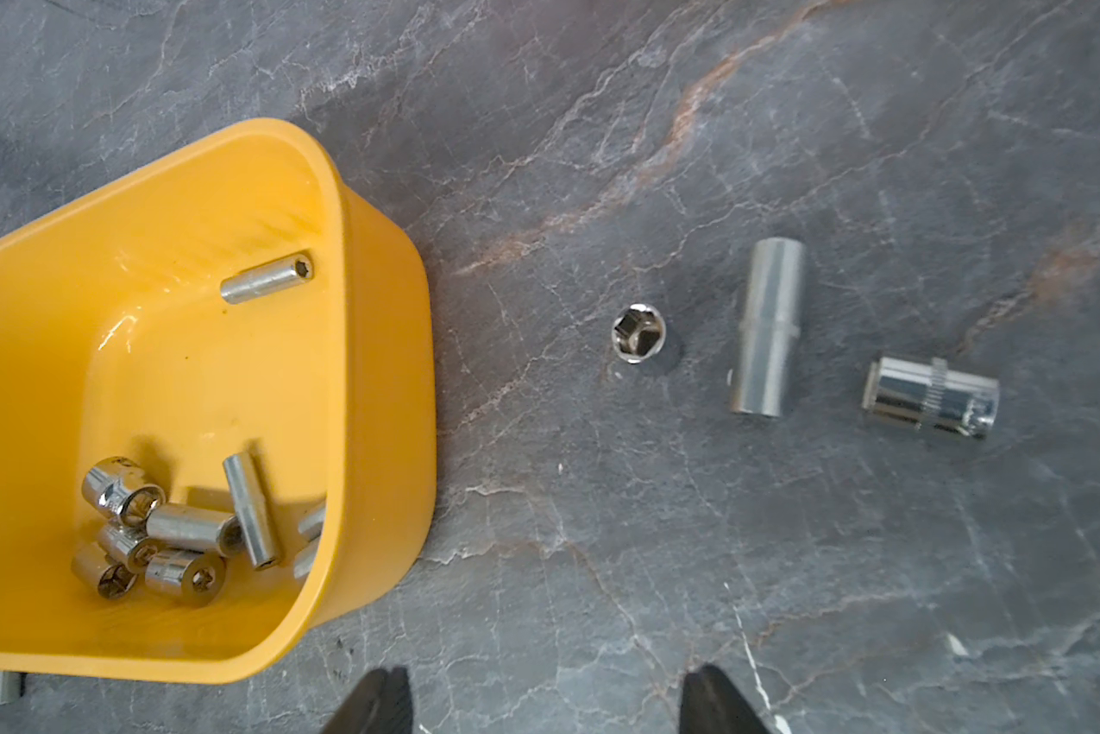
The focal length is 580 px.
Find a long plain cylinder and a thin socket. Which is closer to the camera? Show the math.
Long plain cylinder: pixel (240, 466), depth: about 24.7 cm
Thin socket: pixel (769, 330), depth: about 16.4 cm
Depths: 16.4 < 24.7
Closer to the camera: thin socket
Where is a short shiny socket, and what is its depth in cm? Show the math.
Position in the image: (182, 574)
Edges: (143, 573), (224, 580)
Apparent size = sqrt((224 - 143)^2 + (580 - 573)^2) = 81 px
True size: about 3.5 cm
Depth = focal length * true size / apparent size = 580 * 3.5 / 81 = 25.1 cm
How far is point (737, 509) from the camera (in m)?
0.173
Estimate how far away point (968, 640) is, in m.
0.146
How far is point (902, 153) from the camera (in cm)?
16.9
